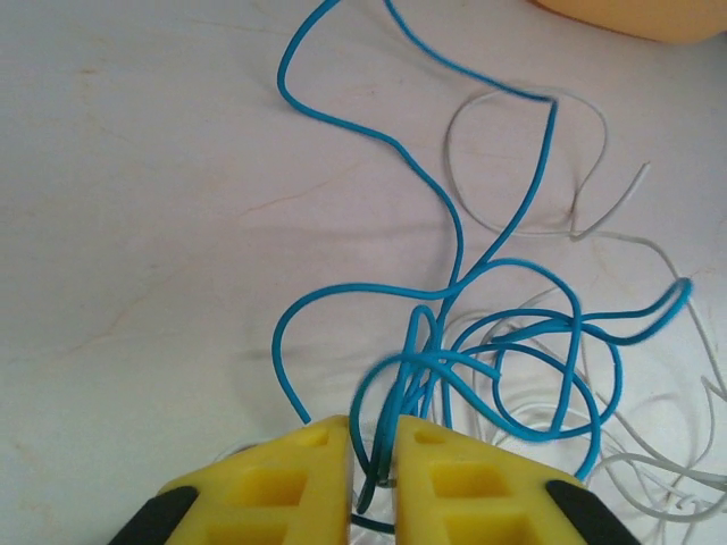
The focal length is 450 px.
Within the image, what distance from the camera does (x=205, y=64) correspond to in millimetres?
108

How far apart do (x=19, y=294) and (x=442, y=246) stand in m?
0.10

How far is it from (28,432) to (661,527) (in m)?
0.21

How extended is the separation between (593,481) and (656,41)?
0.619ft

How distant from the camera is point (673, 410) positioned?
0.18 meters

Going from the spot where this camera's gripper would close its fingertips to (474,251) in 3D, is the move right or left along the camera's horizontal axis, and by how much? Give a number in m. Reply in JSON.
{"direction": "right", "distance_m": 0.033}

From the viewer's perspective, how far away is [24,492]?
0.280ft

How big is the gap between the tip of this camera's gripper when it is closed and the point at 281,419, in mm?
27

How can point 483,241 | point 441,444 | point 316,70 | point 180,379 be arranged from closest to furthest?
point 441,444 < point 180,379 < point 316,70 < point 483,241

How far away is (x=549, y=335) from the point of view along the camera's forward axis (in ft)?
0.50

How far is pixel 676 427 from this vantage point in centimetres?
17.9

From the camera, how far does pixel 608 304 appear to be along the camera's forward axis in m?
0.17

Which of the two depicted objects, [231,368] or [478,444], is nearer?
[478,444]

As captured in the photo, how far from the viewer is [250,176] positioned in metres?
0.11

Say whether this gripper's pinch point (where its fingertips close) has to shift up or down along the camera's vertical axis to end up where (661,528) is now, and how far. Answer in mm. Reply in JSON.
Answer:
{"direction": "down", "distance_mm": 63}

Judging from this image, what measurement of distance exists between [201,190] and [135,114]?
0.02 m

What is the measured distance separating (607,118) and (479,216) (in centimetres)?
8.2

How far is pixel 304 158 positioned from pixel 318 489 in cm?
8.3

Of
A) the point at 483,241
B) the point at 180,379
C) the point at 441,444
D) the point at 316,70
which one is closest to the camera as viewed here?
the point at 441,444

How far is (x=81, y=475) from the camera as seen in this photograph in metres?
0.09

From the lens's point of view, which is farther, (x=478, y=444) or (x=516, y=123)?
(x=516, y=123)

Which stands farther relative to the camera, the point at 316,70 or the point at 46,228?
the point at 316,70

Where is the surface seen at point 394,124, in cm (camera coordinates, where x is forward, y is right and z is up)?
(13.2, 0.9, 4.4)

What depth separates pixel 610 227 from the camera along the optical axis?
0.17 metres

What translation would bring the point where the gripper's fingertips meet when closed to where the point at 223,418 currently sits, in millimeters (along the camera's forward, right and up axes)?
(9, -34, 1)

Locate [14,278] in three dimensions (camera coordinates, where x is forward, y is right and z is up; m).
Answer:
(0.088, -0.070, -0.001)

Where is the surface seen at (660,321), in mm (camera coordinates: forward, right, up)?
(173, 116, -20)
